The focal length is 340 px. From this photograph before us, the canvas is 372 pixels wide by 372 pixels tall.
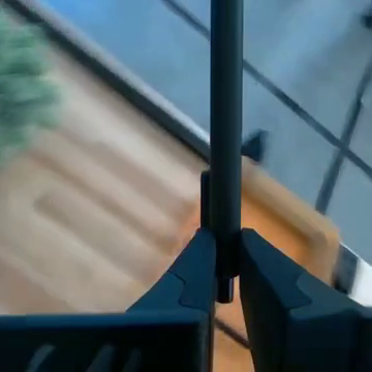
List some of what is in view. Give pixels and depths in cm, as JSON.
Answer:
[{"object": "slim dark pen", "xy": [224, 103], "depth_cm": 9.3}, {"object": "orange bin", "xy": [295, 232], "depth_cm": 48.1}]

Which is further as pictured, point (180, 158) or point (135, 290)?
point (180, 158)

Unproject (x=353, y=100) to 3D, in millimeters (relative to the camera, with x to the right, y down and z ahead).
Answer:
(1144, -580, 2230)

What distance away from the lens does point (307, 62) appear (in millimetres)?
2186

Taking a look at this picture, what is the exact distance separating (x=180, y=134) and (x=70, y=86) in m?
0.155

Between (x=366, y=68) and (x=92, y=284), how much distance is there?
2743 millimetres

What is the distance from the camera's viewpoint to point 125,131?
44.4 centimetres

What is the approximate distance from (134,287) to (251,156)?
9.48 inches

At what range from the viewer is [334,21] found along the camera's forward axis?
2.528 metres

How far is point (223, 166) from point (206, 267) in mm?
30

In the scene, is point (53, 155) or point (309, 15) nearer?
point (53, 155)

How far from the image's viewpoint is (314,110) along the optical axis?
6.640 feet

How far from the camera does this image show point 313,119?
1.988 meters

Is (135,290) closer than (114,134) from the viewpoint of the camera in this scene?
Yes

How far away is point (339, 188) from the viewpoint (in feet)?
6.063

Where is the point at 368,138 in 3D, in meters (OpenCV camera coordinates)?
(1.191, -0.313, 2.135)

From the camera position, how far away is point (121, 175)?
0.419 metres

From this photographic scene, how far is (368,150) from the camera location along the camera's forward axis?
6.848 feet
